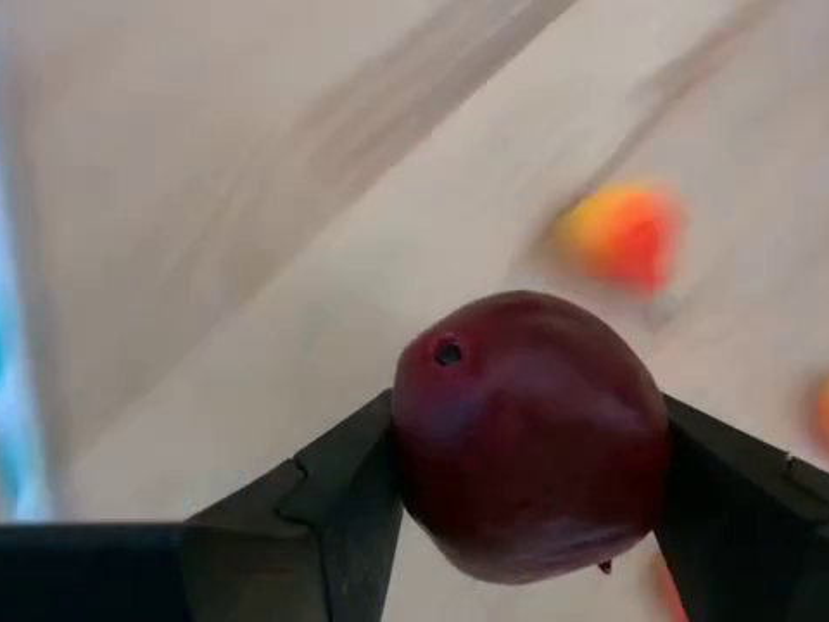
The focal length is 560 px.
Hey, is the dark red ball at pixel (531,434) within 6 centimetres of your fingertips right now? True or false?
True.
